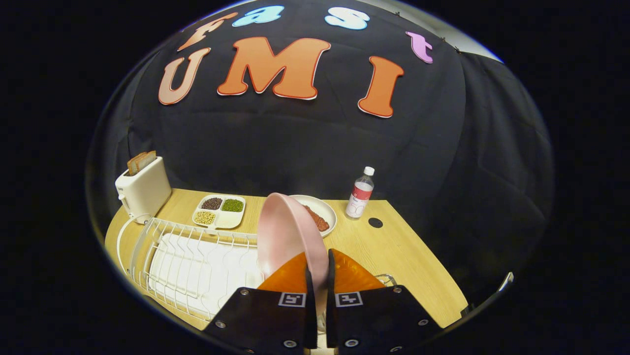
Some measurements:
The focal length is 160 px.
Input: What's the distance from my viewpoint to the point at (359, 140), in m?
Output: 0.563 m
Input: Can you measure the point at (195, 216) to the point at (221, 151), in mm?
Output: 287 mm
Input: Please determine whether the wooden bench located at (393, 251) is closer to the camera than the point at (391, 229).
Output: Yes
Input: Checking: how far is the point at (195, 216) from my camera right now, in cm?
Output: 34.0 cm
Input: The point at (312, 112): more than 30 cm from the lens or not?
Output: Yes
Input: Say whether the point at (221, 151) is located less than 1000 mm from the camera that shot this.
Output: Yes
